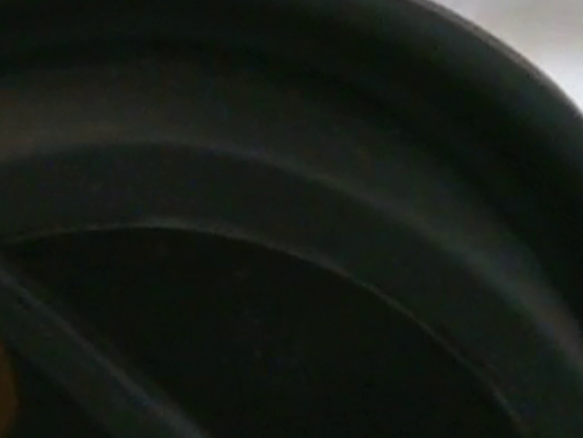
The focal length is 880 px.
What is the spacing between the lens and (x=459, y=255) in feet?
0.203

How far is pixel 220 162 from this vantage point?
5.8 centimetres

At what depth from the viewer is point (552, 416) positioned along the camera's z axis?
0.219ft

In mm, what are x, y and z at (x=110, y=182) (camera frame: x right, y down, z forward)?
(-12, -2, 58)

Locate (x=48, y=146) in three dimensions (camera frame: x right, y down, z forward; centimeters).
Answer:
(-1.6, -0.5, 5.7)

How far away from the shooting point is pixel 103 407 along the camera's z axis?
0.071m

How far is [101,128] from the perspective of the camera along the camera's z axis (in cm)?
5.9

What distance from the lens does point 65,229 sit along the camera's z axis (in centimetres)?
5.9

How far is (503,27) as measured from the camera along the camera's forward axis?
168mm

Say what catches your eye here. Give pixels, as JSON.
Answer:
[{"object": "coffee cup", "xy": [166, 311]}]

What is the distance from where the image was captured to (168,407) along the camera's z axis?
7.3cm
